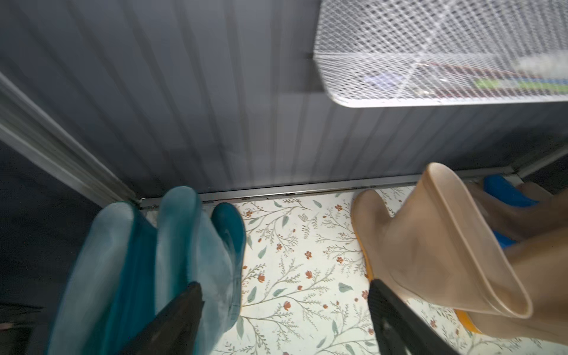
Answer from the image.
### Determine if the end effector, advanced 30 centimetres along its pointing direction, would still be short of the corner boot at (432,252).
no

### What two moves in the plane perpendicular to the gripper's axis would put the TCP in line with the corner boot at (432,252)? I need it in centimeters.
The gripper should go 20.5 centimetres to the right and 12.1 centimetres down.

